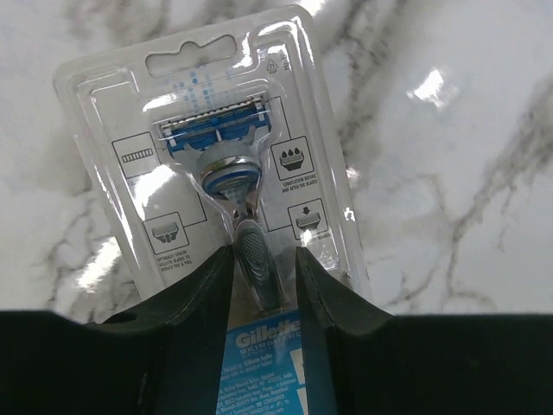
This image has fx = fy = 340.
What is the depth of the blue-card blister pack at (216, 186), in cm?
14.1
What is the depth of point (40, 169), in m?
0.14
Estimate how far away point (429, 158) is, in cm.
15.6
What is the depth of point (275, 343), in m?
0.15
